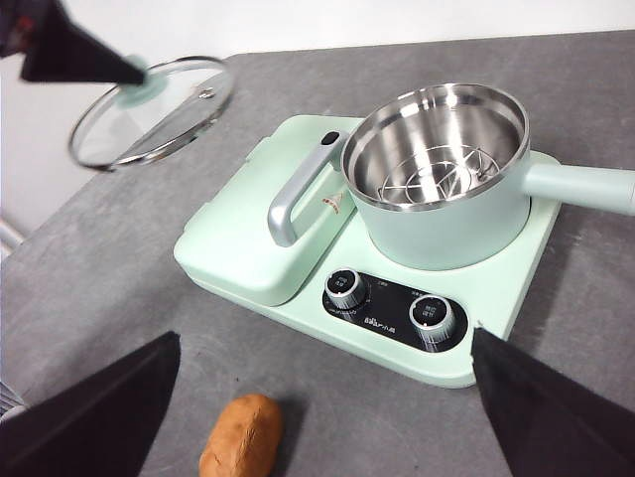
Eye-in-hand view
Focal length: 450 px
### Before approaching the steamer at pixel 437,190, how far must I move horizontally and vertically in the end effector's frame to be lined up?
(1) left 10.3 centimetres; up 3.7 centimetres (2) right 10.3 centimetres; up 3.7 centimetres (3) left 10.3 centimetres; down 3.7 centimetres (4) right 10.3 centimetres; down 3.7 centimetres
4

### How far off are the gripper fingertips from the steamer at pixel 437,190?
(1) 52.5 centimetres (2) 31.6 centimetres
2

